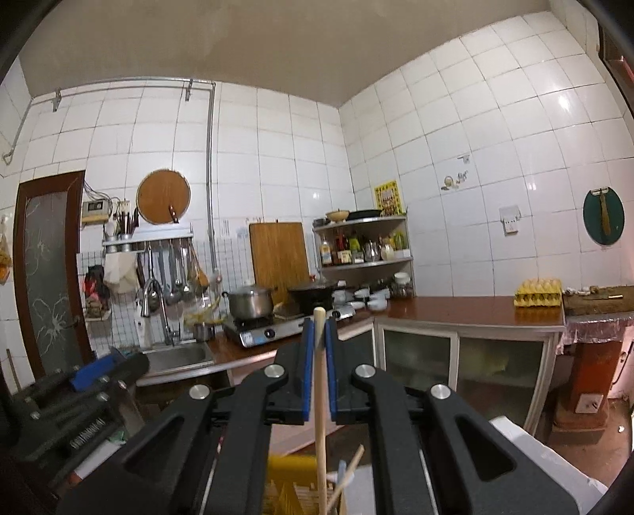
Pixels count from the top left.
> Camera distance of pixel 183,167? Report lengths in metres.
Roughly 1.37m from the viewpoint.
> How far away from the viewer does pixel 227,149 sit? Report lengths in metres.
Maybe 1.57m.
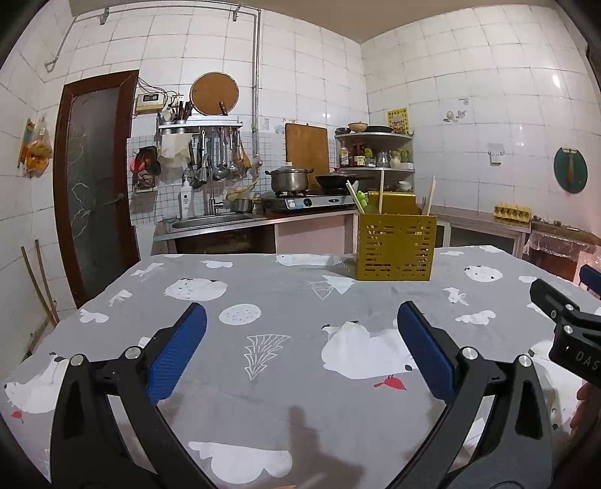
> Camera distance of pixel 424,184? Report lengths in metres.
Roughly 1.88m from the viewpoint.
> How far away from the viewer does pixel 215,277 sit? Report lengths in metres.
Maybe 0.45m.
